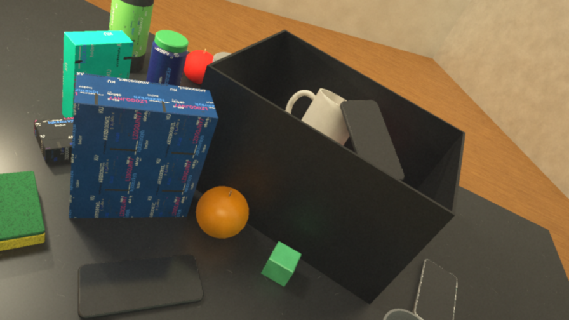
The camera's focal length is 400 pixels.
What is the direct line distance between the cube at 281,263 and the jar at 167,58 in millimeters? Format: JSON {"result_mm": 425}
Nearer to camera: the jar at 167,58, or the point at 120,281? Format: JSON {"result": "point at 120,281"}
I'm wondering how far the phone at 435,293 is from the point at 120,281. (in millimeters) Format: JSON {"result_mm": 506}
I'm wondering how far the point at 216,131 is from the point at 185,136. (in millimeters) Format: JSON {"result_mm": 89}
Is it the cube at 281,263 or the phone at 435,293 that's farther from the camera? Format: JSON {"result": "phone"}
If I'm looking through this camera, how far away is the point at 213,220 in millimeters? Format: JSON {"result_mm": 567}
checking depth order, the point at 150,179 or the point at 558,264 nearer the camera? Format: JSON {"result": "point at 150,179"}
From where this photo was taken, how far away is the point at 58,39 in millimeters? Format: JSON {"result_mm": 846}
